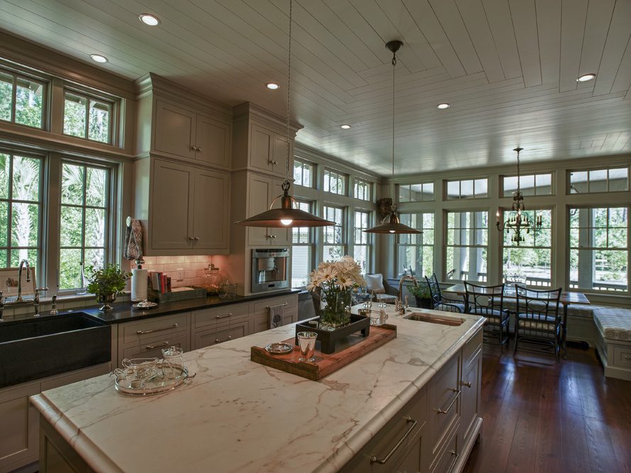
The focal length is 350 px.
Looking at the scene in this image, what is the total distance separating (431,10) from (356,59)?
71 cm

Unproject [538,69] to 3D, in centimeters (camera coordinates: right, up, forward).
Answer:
(179, 133, 279)

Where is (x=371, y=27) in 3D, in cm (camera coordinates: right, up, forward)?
(37, 138, 232)

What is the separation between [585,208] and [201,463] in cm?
675

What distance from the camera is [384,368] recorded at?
5.55 feet

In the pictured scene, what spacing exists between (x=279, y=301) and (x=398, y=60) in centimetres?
271

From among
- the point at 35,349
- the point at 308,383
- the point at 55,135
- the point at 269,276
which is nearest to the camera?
the point at 308,383

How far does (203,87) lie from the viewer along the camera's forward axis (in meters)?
3.38

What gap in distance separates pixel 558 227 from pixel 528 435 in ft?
13.5

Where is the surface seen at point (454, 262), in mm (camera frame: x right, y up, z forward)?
(2716, -514, 6810)

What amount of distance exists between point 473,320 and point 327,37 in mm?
2424

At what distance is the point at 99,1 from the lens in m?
2.14

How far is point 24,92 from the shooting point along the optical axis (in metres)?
2.81

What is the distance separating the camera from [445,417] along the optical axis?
6.57ft

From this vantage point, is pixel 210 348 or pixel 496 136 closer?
pixel 210 348

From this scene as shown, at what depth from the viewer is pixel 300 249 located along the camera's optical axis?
218 inches

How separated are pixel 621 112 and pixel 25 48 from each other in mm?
5462

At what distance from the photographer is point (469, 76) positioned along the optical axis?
2949 millimetres

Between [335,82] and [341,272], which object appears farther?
[335,82]

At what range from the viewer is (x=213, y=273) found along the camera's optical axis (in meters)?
3.94

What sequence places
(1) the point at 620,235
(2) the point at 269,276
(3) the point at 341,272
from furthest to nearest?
(1) the point at 620,235
(2) the point at 269,276
(3) the point at 341,272

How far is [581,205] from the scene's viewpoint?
5641 millimetres
